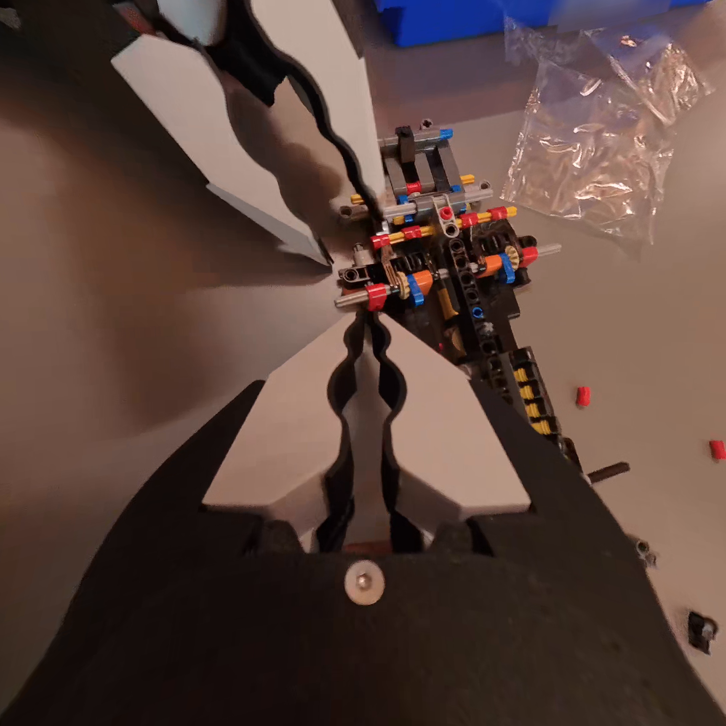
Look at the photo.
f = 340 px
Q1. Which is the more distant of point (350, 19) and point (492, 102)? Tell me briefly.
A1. Point (492, 102).

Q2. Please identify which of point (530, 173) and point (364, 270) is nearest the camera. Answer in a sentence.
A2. It looks like point (364, 270) is nearer.

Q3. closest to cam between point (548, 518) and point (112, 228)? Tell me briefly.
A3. Point (548, 518), it seems.

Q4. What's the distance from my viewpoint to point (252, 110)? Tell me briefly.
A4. 186 mm.

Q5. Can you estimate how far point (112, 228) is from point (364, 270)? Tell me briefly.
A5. About 127 mm.

